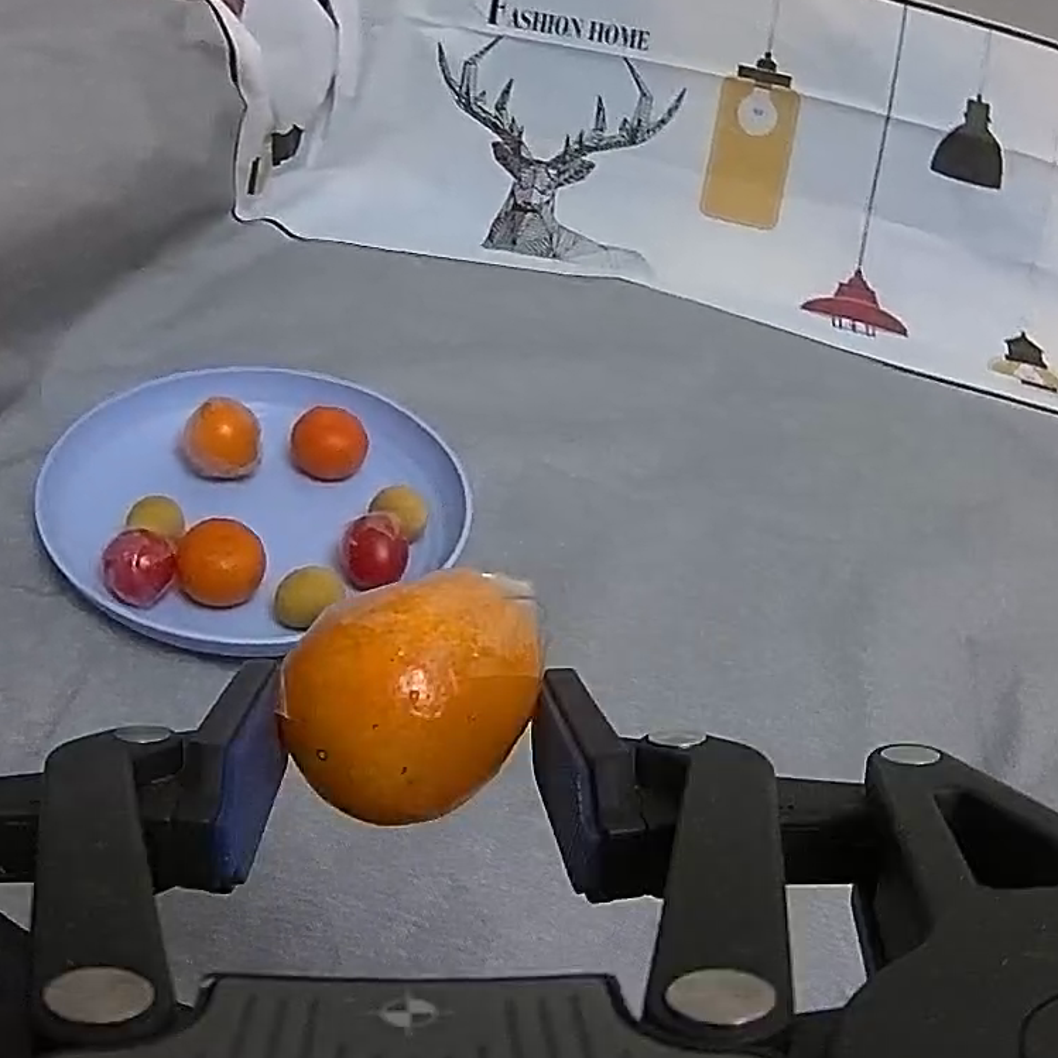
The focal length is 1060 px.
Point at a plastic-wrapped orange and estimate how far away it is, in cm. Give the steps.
Pixel: (408, 695)
Edge pixels: (384, 588), (450, 812)
Size in the image = √((450 − 384)² + (812 − 588)²) = 234 px
Physical size ≈ 3.0 cm
Distance from the camera = focal length × physical size ÷ size in the image = 1060 × 3.0 ÷ 234 = 13.6 cm
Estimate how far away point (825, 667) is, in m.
0.438
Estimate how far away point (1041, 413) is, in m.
0.626
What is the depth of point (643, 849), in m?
0.094
